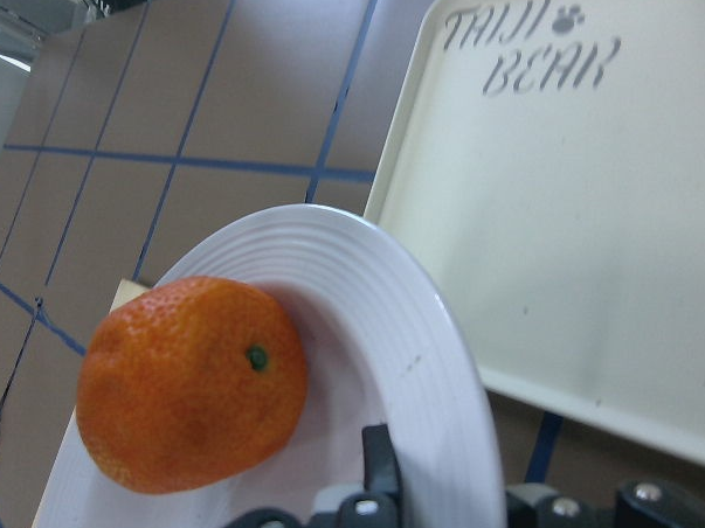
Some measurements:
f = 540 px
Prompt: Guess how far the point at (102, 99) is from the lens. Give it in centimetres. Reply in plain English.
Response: That's 82.9cm.

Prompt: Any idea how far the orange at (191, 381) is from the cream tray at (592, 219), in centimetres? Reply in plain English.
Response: Looks like 23.0cm.

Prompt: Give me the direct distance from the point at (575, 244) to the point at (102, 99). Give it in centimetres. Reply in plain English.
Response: Best guess: 77.3cm.

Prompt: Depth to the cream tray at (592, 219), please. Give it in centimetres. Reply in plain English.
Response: It's roughly 29.3cm from the lens.

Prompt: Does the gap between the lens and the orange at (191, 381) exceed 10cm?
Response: Yes.

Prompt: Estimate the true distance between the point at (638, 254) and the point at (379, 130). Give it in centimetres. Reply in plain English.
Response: Around 21.8cm.

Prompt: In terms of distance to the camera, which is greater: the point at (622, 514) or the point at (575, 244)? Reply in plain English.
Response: I'd go with the point at (575, 244).

